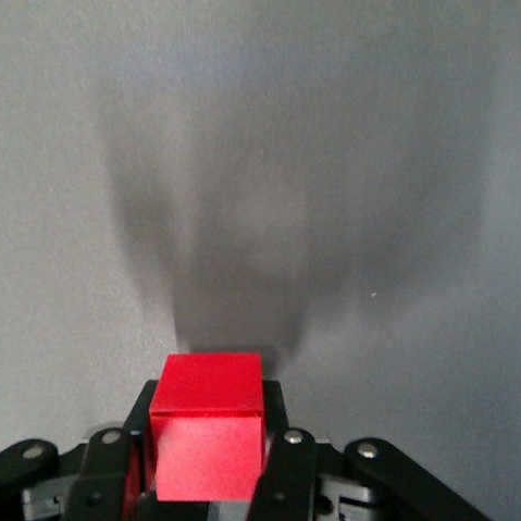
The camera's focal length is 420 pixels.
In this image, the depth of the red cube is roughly 13.2 centimetres.
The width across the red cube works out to 3.4 centimetres.
